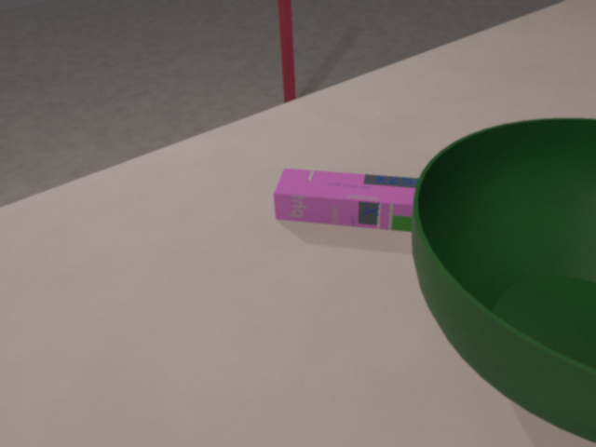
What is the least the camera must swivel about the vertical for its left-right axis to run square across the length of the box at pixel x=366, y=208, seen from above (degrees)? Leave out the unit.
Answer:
76
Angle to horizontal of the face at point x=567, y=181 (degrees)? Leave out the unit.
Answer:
66
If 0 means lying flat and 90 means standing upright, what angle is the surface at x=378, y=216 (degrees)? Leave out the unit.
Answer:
90
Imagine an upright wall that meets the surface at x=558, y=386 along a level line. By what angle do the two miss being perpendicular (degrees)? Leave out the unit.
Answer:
85
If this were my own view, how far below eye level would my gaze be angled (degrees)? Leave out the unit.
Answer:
38
